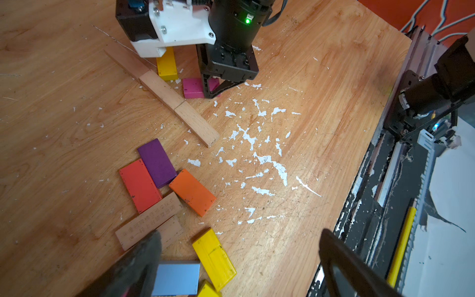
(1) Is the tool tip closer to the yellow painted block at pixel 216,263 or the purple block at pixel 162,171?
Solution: The yellow painted block
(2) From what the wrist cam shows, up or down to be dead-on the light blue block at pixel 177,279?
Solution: Down
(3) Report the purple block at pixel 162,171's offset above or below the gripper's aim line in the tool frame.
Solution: 4.7 cm down
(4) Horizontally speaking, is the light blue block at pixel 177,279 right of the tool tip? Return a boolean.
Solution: False
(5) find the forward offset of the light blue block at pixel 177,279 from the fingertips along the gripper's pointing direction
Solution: 4.3 cm
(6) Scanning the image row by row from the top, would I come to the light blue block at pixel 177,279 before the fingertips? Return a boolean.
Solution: False
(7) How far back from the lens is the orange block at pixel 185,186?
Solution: 22.6 cm
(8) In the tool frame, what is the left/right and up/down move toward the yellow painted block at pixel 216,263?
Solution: 2.9 cm left, 12.7 cm down
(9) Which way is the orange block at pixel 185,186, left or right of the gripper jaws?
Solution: Left
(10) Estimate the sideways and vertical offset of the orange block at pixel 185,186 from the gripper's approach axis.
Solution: 7.4 cm left, 6.2 cm down
